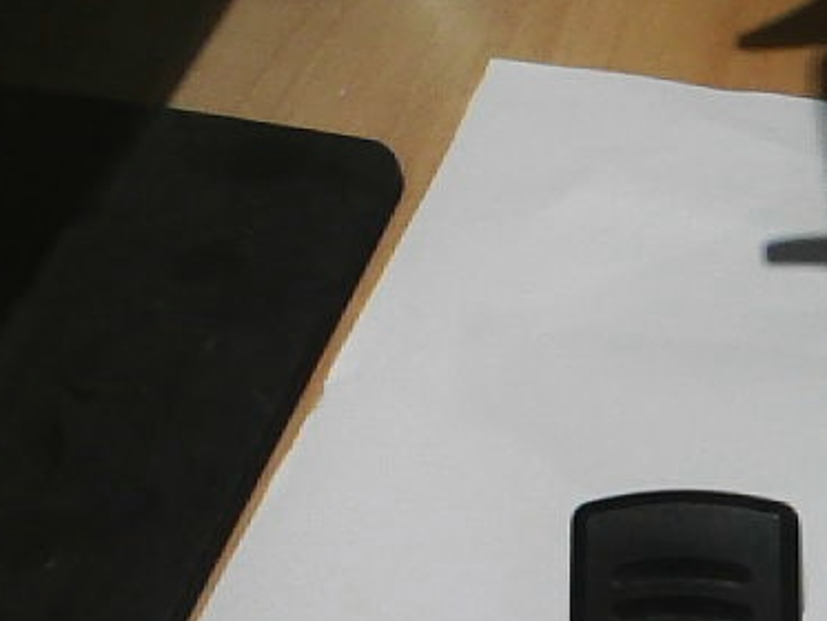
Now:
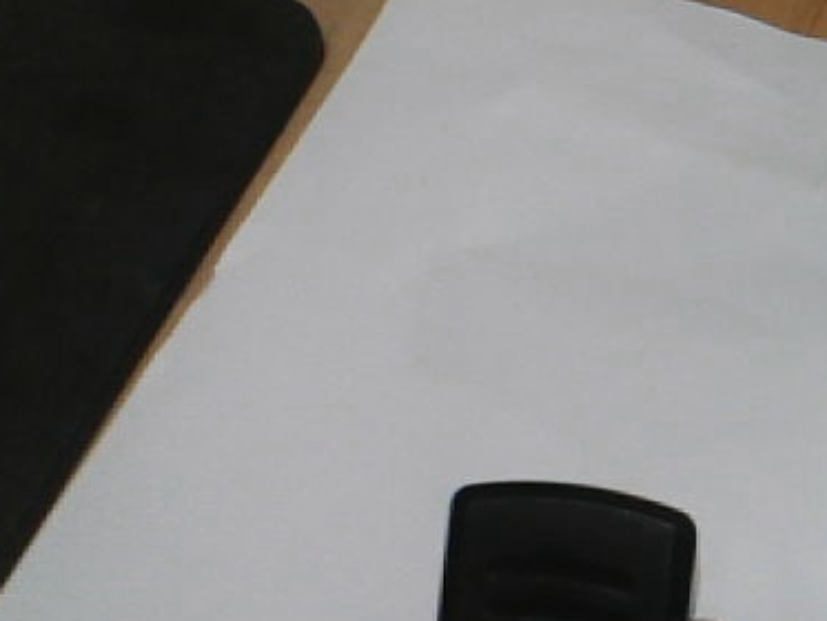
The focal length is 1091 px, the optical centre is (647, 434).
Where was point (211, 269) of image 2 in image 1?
[317, 384]
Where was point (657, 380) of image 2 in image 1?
[736, 432]
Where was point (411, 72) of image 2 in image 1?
[479, 189]
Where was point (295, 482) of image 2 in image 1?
[410, 566]
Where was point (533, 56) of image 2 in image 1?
[588, 160]
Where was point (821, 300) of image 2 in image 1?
out of view
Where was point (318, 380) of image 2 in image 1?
[422, 471]
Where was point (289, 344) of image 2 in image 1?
[393, 443]
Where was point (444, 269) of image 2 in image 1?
[527, 357]
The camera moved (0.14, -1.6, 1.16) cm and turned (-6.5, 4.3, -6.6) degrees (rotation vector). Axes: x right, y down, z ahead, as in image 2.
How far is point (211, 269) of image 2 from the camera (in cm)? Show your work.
In image 1: (317, 384)
Lens distortion: small
Corrected for the turn = (317, 384) rotated by (6.5, -4.3, 6.6) degrees = (236, 212)
Parallax in y = 212 − 269 = -57 px
Pixels from centre = 212 − 434 = -222 px
Depth = (focal length × move down − pixels from centre × move ahead) / parallax = (1091 × (-1.6) − (-222) × 1.16) / (-57) = (-1745.6 − (-257.52)) / (-57) = -1488.08 / (-57) = 26.1 cm
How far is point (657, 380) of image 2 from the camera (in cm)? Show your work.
In image 1: (736, 432)
Lens distortion: small
Corrected for the turn = (736, 432) rotated by (6.5, -4.3, 6.6) degrees = (661, 314)
Parallax in y = 314 − 380 = -66 px
Pixels from centre = 314 − 434 = -120 px
Depth = (focal length × move down − pixels from centre × move ahead) / parallax = (1091 × (-1.6) − (-120) × 1.16) / (-66) = (-1745.6 − (-139.2)) / (-66) = -1606.4 / (-66) = 24.3 cm
